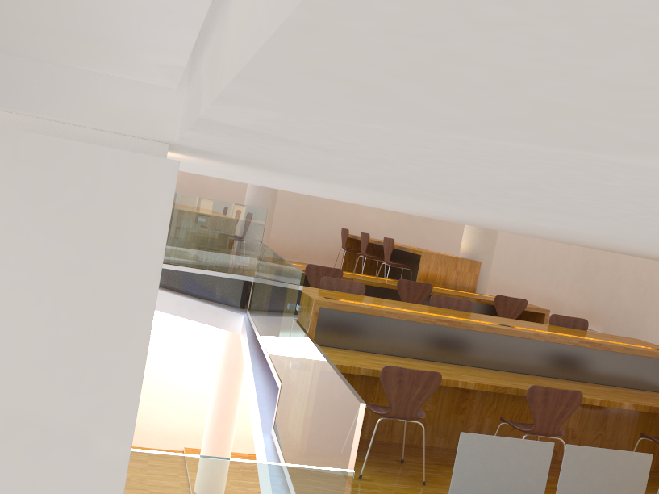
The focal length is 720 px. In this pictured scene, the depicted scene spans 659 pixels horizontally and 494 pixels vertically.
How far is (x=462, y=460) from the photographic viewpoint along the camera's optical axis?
3104mm

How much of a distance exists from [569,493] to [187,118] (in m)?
2.91

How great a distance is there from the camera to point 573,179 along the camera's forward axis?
72 cm

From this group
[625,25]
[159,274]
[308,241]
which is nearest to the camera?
[625,25]

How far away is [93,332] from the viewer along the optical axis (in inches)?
48.0

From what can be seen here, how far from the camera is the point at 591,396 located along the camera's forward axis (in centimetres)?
492

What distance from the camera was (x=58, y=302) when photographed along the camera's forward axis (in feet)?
3.94

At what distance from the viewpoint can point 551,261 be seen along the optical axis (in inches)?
410

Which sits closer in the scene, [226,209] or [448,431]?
[448,431]

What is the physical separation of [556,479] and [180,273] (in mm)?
4555

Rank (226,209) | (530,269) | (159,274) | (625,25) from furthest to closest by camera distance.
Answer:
(530,269), (226,209), (159,274), (625,25)

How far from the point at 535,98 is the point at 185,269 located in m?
7.48

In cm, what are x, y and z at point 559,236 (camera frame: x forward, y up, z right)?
(239, 4, 76)

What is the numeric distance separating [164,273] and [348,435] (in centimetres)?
526

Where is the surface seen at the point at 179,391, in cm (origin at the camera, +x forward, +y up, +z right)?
(1150, -234, -244)

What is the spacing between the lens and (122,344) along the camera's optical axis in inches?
48.6

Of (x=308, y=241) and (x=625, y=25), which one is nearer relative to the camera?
(x=625, y=25)

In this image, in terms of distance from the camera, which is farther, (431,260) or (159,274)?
(431,260)

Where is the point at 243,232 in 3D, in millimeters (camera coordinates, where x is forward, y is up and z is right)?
(7847, 155, -952)

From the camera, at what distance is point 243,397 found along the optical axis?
11.8m

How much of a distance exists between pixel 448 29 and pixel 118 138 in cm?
104

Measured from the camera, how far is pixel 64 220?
1192 mm

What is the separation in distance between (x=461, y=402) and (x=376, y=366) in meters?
0.97
